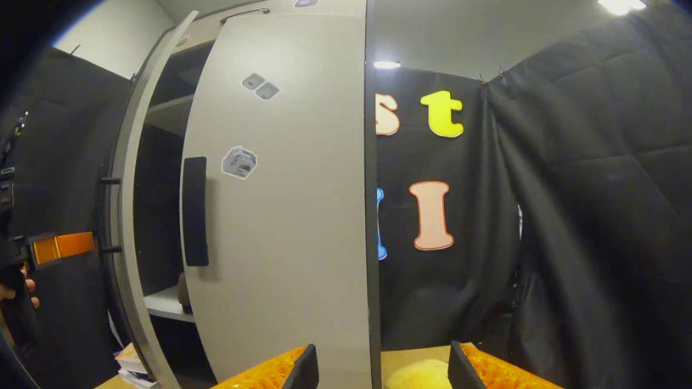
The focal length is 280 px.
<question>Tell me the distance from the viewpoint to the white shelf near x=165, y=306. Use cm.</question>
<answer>41.3 centimeters.</answer>
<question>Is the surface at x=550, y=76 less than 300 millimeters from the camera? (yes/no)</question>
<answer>No.</answer>
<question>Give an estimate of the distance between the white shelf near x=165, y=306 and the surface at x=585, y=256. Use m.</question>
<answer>1.091 meters.</answer>
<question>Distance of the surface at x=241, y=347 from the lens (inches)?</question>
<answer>12.0 inches.</answer>
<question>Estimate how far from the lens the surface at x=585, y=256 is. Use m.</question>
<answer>0.553 meters.</answer>
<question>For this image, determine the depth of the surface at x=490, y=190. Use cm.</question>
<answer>102.8 centimeters.</answer>
